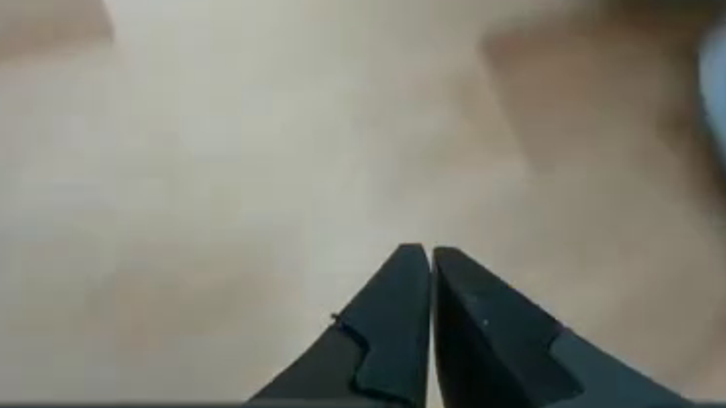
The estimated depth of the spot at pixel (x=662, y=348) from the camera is 19.6 cm.
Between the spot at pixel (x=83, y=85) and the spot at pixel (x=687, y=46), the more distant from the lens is the spot at pixel (x=687, y=46).
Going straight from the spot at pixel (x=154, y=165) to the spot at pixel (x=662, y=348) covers 15.8 cm.
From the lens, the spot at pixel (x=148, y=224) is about 13.9 cm away.
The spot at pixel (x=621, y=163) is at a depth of 20.1 cm.
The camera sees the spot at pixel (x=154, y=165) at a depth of 14.1 cm.
